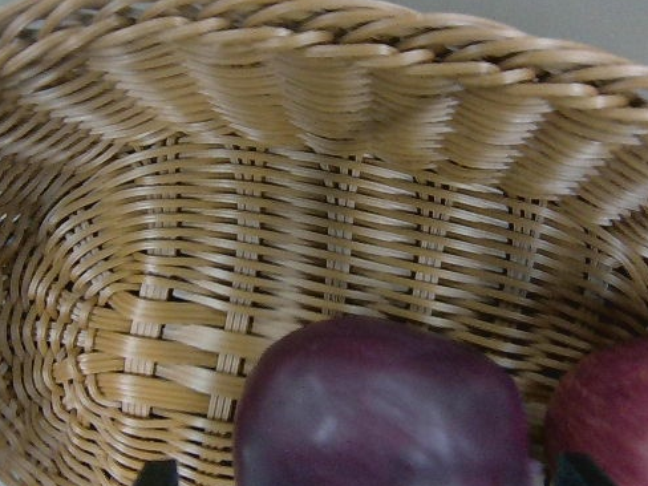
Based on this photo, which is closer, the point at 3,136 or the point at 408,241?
the point at 3,136

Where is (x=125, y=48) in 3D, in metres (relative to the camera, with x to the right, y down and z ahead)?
(-0.054, -0.053, 0.168)

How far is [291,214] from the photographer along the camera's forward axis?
223mm

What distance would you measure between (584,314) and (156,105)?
0.541 feet

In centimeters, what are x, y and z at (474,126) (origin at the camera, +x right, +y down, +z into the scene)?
(4.5, -3.4, 18.4)

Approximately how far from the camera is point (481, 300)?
0.222 meters

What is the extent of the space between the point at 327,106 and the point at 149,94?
0.184ft

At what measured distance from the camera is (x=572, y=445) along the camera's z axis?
7.18 inches

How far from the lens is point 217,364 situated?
229mm

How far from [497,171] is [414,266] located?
4.3cm

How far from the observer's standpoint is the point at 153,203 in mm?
225

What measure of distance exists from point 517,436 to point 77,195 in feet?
0.556

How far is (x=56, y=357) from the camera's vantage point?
9.18 inches

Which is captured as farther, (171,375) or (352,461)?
(171,375)

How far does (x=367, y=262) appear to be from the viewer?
222 mm

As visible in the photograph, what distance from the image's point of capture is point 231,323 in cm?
22.8

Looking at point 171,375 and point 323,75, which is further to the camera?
point 171,375
